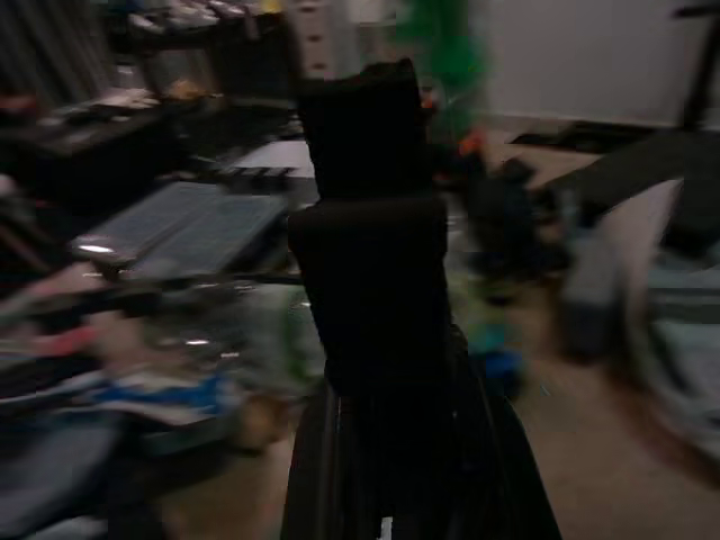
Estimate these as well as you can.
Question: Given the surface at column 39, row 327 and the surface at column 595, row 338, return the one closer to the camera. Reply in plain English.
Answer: It looks like the surface at column 595, row 338 is nearer.

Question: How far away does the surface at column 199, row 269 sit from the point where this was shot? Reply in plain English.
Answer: It's roughly 38.4 cm from the lens.

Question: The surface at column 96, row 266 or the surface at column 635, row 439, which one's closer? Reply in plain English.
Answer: The nearer one is the surface at column 635, row 439.

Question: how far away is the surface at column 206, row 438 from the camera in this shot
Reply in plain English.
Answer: 28.5 cm or so.

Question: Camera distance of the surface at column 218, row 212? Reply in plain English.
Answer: 48.0 cm, roughly.

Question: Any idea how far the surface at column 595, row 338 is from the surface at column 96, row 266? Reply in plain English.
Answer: It's about 47.7 cm.

